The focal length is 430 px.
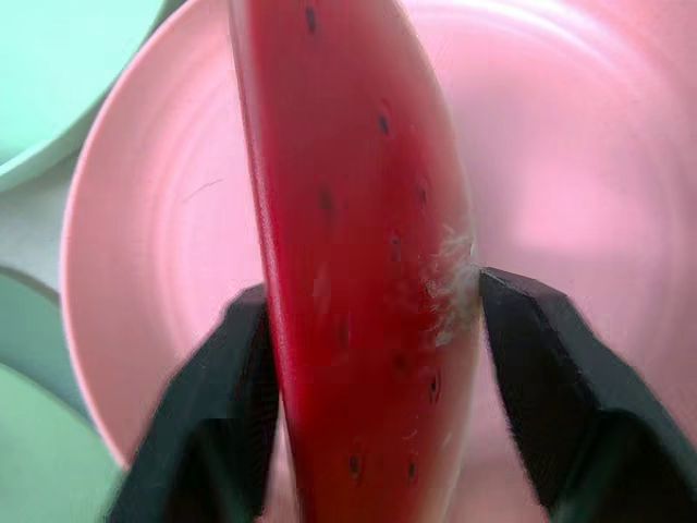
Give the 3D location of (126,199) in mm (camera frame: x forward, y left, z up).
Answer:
(144, 72, 20)

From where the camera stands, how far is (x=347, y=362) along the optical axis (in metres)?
0.067

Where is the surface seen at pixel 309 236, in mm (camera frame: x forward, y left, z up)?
(63, 5, 3)

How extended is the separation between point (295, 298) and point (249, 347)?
16mm

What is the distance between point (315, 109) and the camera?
0.066 meters

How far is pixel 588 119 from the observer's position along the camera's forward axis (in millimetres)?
134

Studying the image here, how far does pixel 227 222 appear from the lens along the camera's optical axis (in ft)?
0.497

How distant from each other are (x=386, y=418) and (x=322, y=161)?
0.149 ft

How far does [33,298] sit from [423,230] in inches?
6.15

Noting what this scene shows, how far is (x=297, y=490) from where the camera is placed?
0.066 metres

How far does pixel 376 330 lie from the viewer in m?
0.073

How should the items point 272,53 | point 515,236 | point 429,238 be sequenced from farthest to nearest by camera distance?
point 515,236 → point 429,238 → point 272,53

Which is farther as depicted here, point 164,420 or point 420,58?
point 420,58

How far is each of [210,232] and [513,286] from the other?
106 mm

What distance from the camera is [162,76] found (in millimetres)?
142

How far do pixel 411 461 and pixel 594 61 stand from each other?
0.437 ft

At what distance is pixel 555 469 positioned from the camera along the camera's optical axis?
0.069 metres

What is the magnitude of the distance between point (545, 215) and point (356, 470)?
0.099m

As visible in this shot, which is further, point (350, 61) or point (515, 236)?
point (515, 236)

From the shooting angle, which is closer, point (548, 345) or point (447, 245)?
point (548, 345)

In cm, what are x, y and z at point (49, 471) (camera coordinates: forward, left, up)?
(14.7, 10.1, -7.3)

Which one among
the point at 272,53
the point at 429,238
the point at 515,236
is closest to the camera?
the point at 272,53

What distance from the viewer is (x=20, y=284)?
0.540 ft
